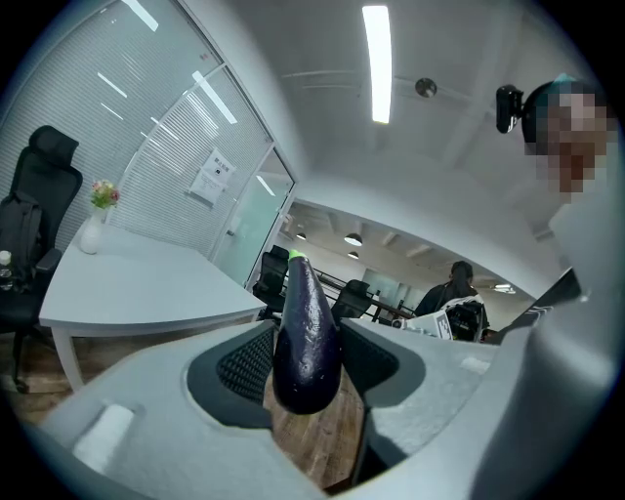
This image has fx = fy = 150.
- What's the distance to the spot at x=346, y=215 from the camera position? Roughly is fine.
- 2.5 m.
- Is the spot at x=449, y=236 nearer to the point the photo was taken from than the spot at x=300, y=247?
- Yep.
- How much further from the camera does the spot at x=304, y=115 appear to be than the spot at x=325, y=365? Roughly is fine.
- 1.8 m.
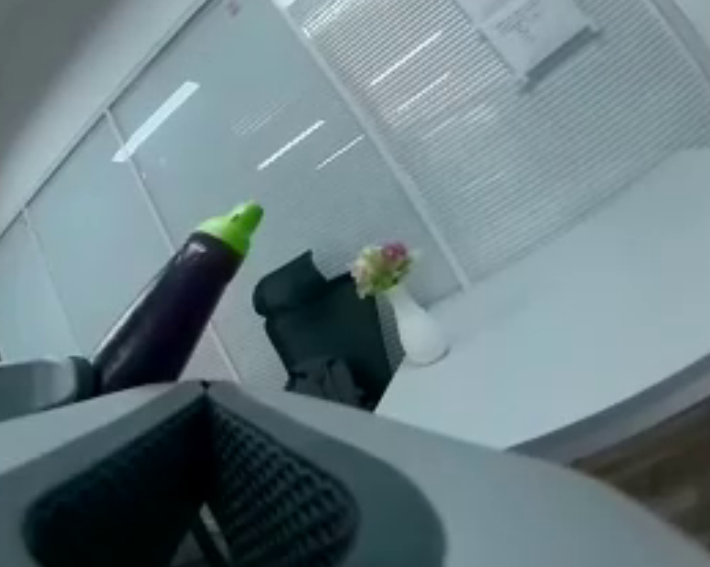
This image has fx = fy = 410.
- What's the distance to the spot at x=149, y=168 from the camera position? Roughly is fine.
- 1.8 m.
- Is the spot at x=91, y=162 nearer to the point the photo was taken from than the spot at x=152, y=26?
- Nope.
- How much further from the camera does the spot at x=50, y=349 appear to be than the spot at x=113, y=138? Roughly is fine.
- 0.6 m.
